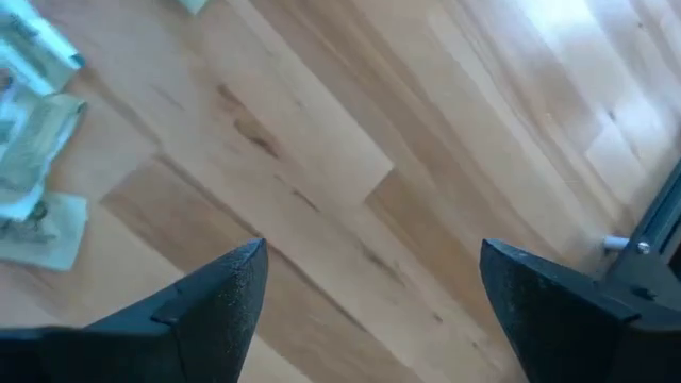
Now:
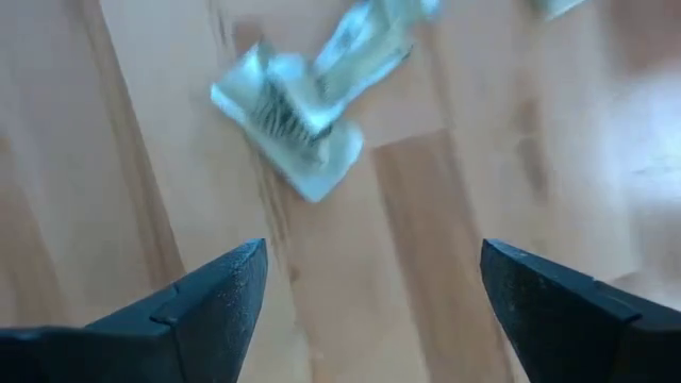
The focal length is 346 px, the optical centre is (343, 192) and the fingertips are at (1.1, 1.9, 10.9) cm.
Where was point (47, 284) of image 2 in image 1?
out of view
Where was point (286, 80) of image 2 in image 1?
out of view
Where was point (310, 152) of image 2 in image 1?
[39, 235]
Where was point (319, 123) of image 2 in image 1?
[24, 211]
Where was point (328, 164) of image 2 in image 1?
[61, 235]
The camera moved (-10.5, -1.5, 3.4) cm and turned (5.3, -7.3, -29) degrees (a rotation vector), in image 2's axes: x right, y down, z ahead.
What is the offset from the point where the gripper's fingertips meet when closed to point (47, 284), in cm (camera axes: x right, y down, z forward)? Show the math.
Same point in image 1: out of view, so can't triangulate
Estimated depth ≈ 13.2 cm
Right of the camera ≈ -11.5 cm
Down from the camera ≈ 3.5 cm
Offset = (right, down, depth) - fingertips = (-11.5, 3.5, 13.2) - (1.1, 1.9, 10.9) = (-12.6, 1.6, 2.3) cm
Between the fingers? no
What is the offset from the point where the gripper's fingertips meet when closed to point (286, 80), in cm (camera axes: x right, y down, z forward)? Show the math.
Same point in image 1: out of view, so can't triangulate
Estimated depth ≈ 13.9 cm
Right of the camera = (x - centre x) * depth / focal length = (286 - 343) * 13.9 / 346 = -2.3 cm
Down from the camera = (y - centre y) * depth / focal length = (80 - 192) * 13.9 / 346 = -4.5 cm
Offset = (right, down, depth) - fingertips = (-2.3, -4.5, 13.9) - (1.1, 1.9, 10.9) = (-3.4, -6.4, 3.0) cm
Between the fingers? no
